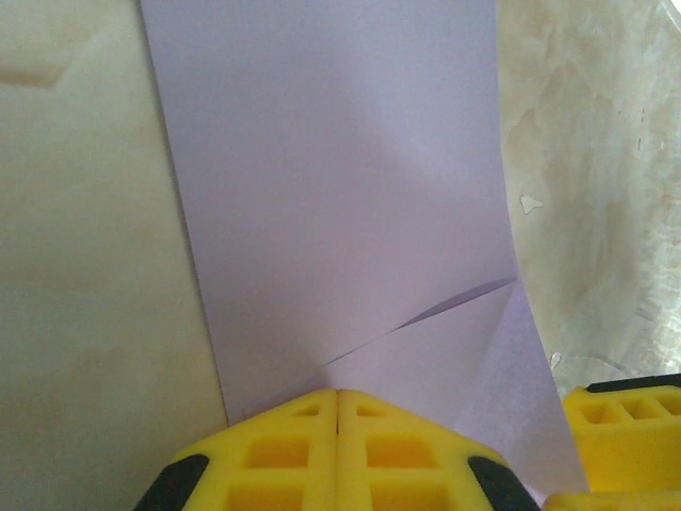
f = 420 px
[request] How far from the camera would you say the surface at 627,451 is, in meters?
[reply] around 0.127 m
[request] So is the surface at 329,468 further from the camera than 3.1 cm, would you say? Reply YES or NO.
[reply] YES
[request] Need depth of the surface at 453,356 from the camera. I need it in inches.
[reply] around 4.7 in
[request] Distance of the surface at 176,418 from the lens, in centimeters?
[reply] around 7.3 cm
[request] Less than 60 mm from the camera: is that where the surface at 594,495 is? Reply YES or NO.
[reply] NO
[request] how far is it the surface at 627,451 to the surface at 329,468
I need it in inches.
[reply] around 4.6 in
